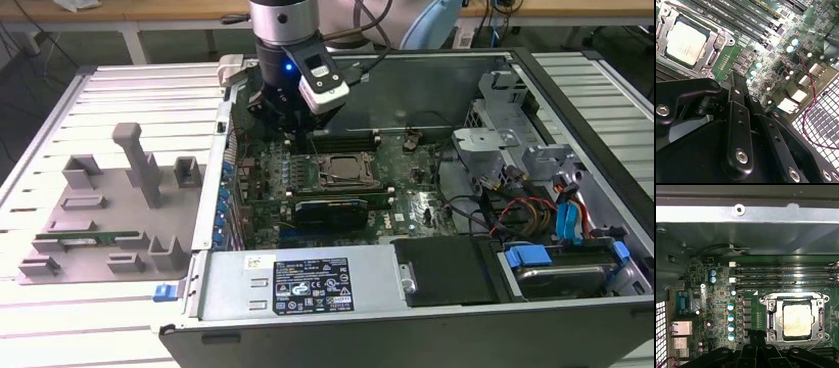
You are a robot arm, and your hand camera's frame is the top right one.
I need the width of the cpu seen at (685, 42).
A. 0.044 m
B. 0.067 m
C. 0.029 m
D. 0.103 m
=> A
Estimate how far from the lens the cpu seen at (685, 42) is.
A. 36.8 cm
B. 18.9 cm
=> B
